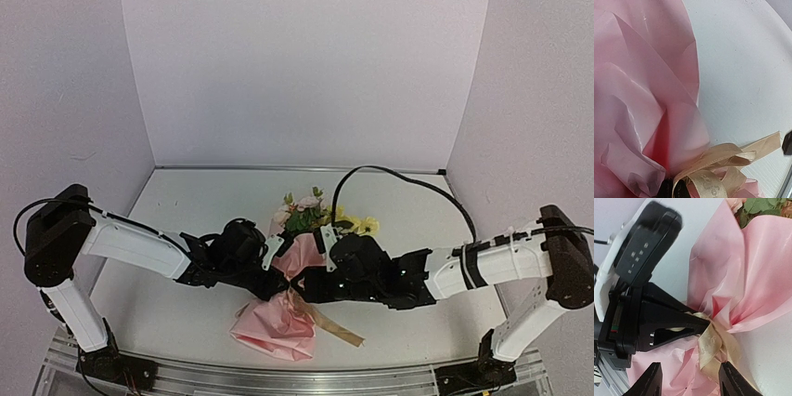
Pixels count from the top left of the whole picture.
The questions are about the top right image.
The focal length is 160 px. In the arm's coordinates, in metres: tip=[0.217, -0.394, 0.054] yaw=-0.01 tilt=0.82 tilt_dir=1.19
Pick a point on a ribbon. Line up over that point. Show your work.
Ribbon: at (708, 186)
Spot straight below the gripper: (655, 174)
Offset right in the picture ≈ 0.016 m
Offset up in the picture ≈ -0.001 m
Picture right, in the arm's axes = (cos(yaw), sin(yaw)) = (cos(-0.01), sin(-0.01)) = (1.000, -0.010)
Picture up, in the arm's axes = (-sin(yaw), cos(yaw)) = (0.010, 1.000)
Move = offset right × picture right + offset up × picture up = 0.016 × (1.000, -0.010) + (-0.001) × (0.010, 1.000) = (0.016, -0.001) m
Goal = tip + move = (0.217, -0.394) + (0.016, -0.001) = (0.233, -0.395) m
Length of the move = √(0.016² + (-0.001)²) = 0.016 m
Lined up already (within 0.02 m)? 0.016 < 0.02, so yes
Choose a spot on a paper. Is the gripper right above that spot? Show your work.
Paper: at (601, 114)
Spot straight below the gripper: (655, 174)
Offset right in the picture ≈ -0.048 m
Offset up in the picture ≈ 0.041 m
Picture right, in the arm's axes = (cos(yaw), sin(yaw)) = (cos(-0.01), sin(-0.01)) = (1.000, -0.010)
Picture up, in the arm's axes = (-sin(yaw), cos(yaw)) = (0.010, 1.000)
Move = offset right × picture right + offset up × picture up = -0.048 × (1.000, -0.010) + 0.041 × (0.010, 1.000) = (-0.048, 0.041) m
Goal = tip + move = (0.217, -0.394) + (-0.048, 0.041) = (0.169, -0.353) m
Length of the move = √((-0.048)² + 0.041²) = 0.063 m
Lined up (within 0.02 m)? 0.063 ≥ 0.02, so no
